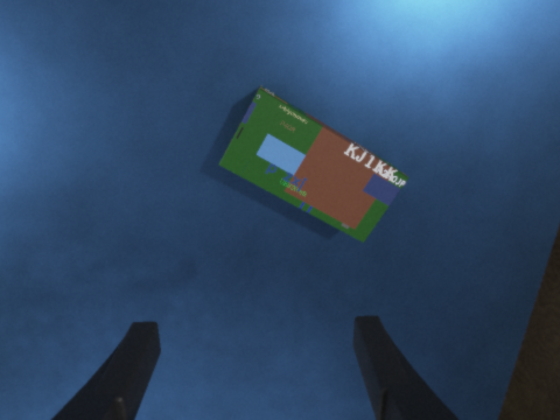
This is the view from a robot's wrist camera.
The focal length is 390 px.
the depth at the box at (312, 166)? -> 23.9 cm
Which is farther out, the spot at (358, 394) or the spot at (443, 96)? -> the spot at (358, 394)
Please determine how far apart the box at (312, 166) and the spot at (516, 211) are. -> 17.6 cm
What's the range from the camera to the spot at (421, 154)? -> 27.9 cm
